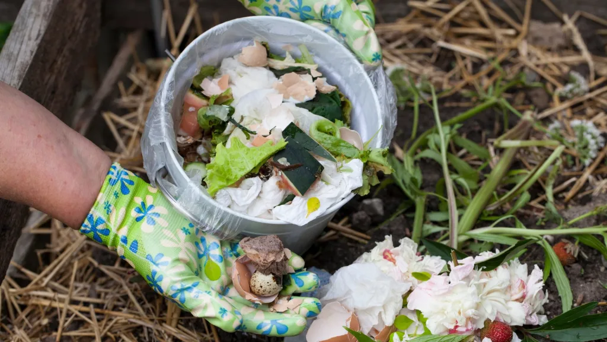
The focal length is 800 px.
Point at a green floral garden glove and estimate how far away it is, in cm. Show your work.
Position in the image: (187, 259)
Edge pixels: (96, 200), (300, 332)
Apparent span = sqrt((300 - 96)**2 + (332 - 200)**2) = 243 px
Actual span ~ 21.5 cm
Distance = focal length * actual span / apparent span = 800 * 21.5 / 243 = 70.8 cm
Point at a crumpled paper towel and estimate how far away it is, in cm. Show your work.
Position in the image: (367, 294)
Edge pixels: (330, 279), (402, 307)
Apparent span = sqrt((402 - 330)**2 + (307 - 279)**2) = 77 px
Actual span ~ 6.9 cm
Distance = focal length * actual span / apparent span = 800 * 6.9 / 77 = 71.7 cm
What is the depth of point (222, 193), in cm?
71.6
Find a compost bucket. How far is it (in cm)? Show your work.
Position in the image: (227, 46)
Edge pixels: (152, 182), (356, 60)
Apparent span = sqrt((356 - 152)**2 + (182 - 60)**2) = 238 px
Actual span ~ 22.8 cm
Distance = focal length * actual span / apparent span = 800 * 22.8 / 238 = 76.6 cm
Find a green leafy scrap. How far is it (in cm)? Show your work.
Position in the image: (237, 162)
Edge pixels: (204, 180), (283, 139)
Apparent span = sqrt((283 - 204)**2 + (180 - 139)**2) = 89 px
Actual span ~ 8.0 cm
Distance = focal length * actual span / apparent span = 800 * 8.0 / 89 = 71.9 cm
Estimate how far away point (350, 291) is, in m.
0.728
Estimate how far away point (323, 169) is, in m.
0.738
